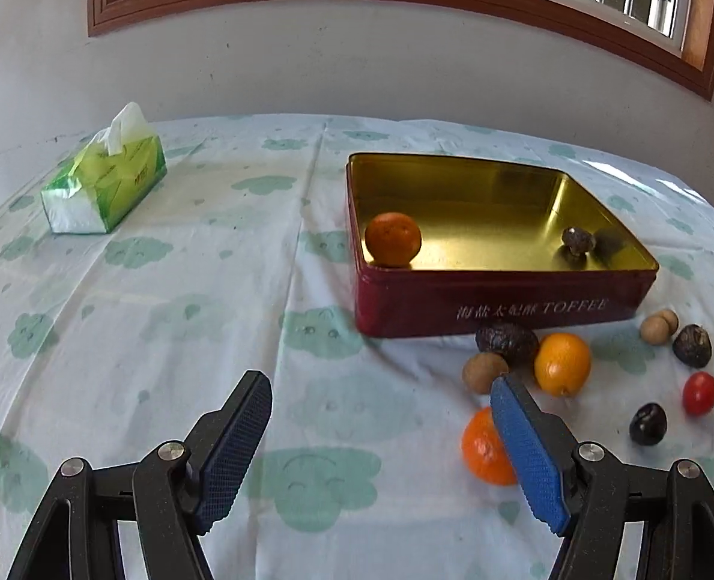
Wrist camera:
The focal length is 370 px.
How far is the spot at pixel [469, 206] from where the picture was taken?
The spot at pixel [469, 206] sits about 355 mm away.
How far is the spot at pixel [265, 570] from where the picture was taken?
The spot at pixel [265, 570] sits about 120 mm away.
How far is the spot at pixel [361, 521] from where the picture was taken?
The spot at pixel [361, 521] sits about 141 mm away.
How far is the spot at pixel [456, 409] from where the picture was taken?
The spot at pixel [456, 409] sits about 186 mm away.
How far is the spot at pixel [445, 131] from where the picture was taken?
The spot at pixel [445, 131] sits about 535 mm away.
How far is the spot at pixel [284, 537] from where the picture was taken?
The spot at pixel [284, 537] sits about 133 mm away.
